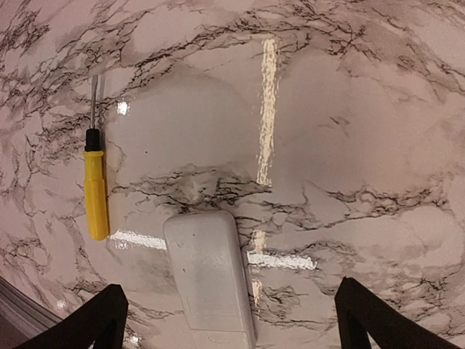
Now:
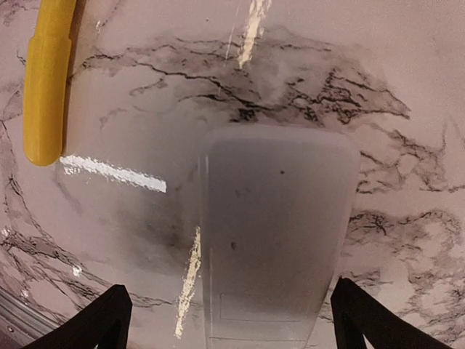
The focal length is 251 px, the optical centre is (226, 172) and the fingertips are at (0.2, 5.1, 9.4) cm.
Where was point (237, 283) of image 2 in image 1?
[191, 291]
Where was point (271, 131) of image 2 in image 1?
[188, 217]
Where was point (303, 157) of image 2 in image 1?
[200, 227]
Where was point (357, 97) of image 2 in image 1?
[234, 189]
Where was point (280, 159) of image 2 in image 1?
[192, 229]
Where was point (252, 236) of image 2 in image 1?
[189, 265]
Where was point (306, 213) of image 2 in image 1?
[210, 252]
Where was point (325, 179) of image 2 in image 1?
[213, 235]
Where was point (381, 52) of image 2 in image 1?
[242, 162]
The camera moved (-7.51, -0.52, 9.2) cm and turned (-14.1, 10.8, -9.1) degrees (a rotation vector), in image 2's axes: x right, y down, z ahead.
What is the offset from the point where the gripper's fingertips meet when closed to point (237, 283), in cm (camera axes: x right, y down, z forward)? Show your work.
In image 1: (191, 291)
Lens distortion: too large to triangulate
Depth by eye ~ 9.1 cm
Right of the camera ~ 0.4 cm
Down from the camera ~ 4.3 cm
Offset = (right, down, depth) - fingertips = (0.4, 4.3, 9.1) - (0.2, 5.1, 9.4) = (0.2, -0.8, -0.3) cm
Between the fingers? yes
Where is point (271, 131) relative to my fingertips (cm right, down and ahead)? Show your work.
In image 1: (188, 217)
Lens distortion: small
Without the rotation = (188, 217) rotated by (14.1, -10.8, 9.1) degrees = (136, 145)
Parallax in x = 136 - 271 = -135 px
Pixels from centre = 136 - 226 = -90 px
Depth = (focal length * move right - pixels from centre * move ahead) / parallax = (251 * (-7.51) - (-90) * 9.2) / (-135) = (-1885.01 - (-828)) / (-135) = -1057.01 / (-135) = 7.8 cm
Right of the camera = (x - centre x) * depth / focal length = (271 - 226) * 7.8 / 251 = 1.4 cm
Down from the camera = (y - centre y) * depth / focal length = (131 - 172) * 7.8 / 251 = -1.3 cm
Offset = (right, down, depth) - fingertips = (1.4, -1.3, 7.8) - (0.2, 5.1, 9.4) = (1.2, -6.4, -1.6) cm
Between the fingers? no
